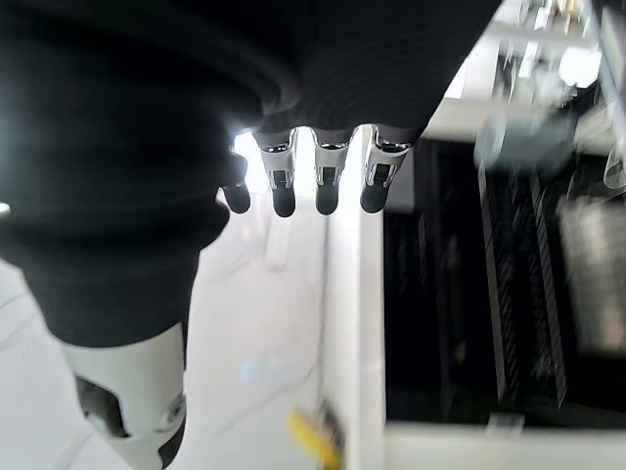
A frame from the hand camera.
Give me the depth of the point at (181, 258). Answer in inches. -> 2.4 inches
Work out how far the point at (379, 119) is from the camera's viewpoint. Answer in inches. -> 3.3 inches
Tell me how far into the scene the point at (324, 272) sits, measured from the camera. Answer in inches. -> 38.2 inches
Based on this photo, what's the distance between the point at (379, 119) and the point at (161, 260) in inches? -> 2.6 inches
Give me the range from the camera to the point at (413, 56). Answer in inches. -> 2.5 inches
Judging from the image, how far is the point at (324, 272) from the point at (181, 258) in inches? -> 36.2 inches
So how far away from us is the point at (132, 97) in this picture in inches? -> 1.7 inches
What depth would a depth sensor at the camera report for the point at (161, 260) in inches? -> 2.2 inches
